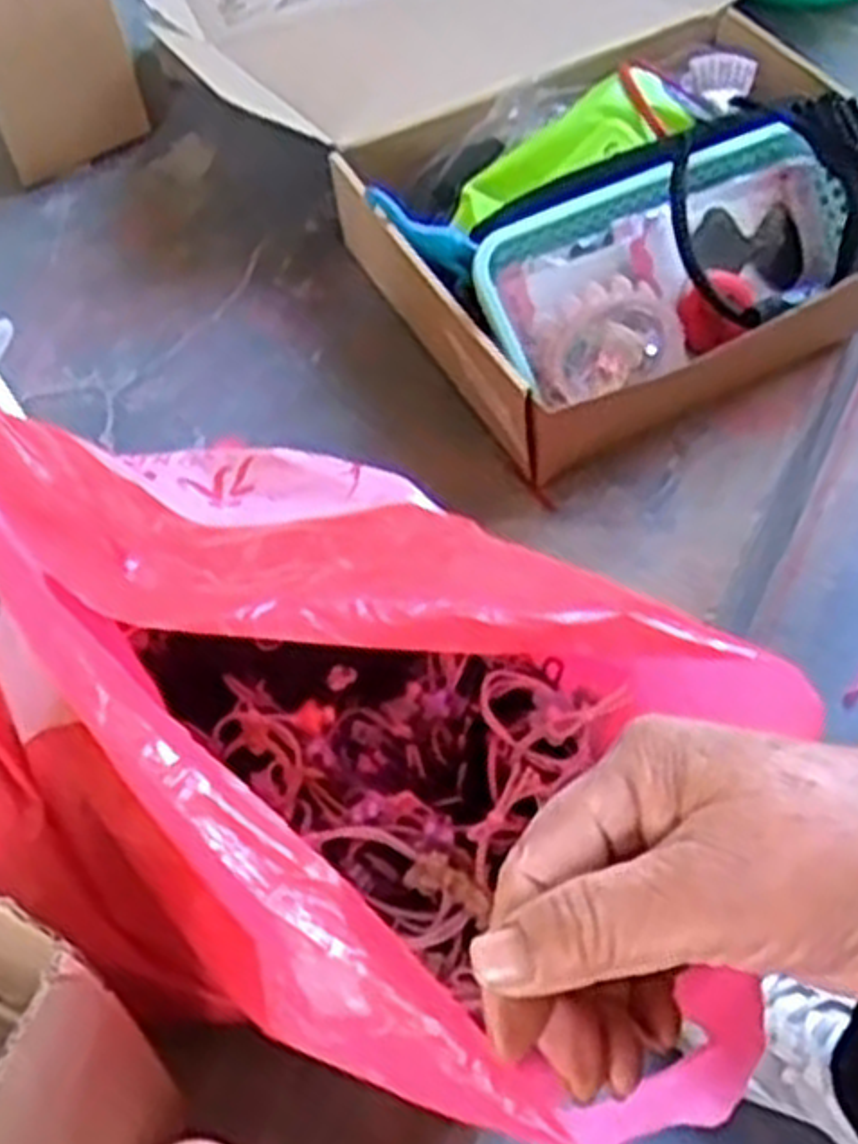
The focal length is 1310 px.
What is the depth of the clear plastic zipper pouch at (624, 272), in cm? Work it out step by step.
Opposite edges: (491, 337), (845, 197)
Actual span ≈ 23.5 cm
Span in pixels = √((845 - 491)² + (337 - 197)²) = 381 px
Depth = focal length × actual span / span in pixels = 1310 × 23.5 / 381 = 80.8 cm
